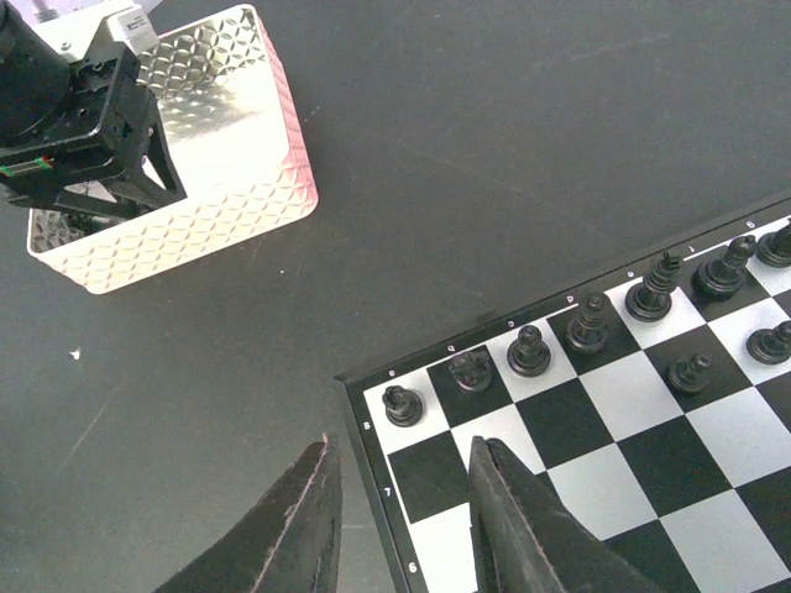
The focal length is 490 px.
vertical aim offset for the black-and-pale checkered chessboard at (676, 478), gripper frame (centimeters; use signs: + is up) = -7.8
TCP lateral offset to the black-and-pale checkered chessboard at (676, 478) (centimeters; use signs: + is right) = 11.1
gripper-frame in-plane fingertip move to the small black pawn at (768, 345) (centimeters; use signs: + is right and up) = [15.3, -3.4]
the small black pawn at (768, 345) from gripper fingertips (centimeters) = 18.8
